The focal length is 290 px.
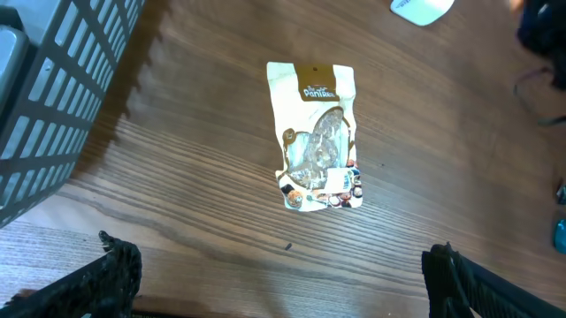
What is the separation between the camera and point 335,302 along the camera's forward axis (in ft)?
1.556

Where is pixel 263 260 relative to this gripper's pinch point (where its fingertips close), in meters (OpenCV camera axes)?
(-0.030, 0.118, 0.337)

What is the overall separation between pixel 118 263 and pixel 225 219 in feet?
1.103

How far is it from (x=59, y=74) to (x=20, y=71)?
49mm

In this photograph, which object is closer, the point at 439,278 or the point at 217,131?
the point at 439,278

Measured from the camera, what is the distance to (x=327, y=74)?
1.483ft

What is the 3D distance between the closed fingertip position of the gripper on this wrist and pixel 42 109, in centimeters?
21.8

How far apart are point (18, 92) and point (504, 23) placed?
0.797 meters

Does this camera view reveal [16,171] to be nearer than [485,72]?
Yes

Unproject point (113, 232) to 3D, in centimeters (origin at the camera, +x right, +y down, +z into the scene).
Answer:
(-21.9, 9.4, 36.6)

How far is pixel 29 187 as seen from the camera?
0.236m

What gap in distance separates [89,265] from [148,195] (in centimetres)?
32.9

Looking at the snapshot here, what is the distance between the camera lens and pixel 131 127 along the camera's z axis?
1.215 ft

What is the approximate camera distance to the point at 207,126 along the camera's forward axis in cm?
40.2

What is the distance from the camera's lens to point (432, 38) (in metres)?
0.535

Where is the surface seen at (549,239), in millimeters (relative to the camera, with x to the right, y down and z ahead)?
(614, 186, 657)

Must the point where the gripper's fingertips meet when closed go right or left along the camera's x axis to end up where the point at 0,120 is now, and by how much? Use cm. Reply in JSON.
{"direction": "left", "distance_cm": 16.1}

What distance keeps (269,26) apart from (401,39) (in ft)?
0.806

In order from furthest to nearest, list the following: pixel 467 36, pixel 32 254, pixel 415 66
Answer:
pixel 467 36 → pixel 415 66 → pixel 32 254

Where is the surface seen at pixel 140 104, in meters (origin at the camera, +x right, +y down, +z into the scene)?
(-0.188, -0.072, 0.373)

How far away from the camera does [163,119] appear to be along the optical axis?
1.256 feet

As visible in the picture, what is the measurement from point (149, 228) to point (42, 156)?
0.562 ft

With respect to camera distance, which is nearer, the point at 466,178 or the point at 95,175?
the point at 95,175

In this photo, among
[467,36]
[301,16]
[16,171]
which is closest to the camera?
[16,171]

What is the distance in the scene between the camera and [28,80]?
17.4 centimetres

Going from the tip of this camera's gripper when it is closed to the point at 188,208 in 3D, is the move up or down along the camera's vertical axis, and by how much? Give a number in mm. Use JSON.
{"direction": "down", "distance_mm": 33}

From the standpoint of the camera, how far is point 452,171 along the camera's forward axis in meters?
0.556
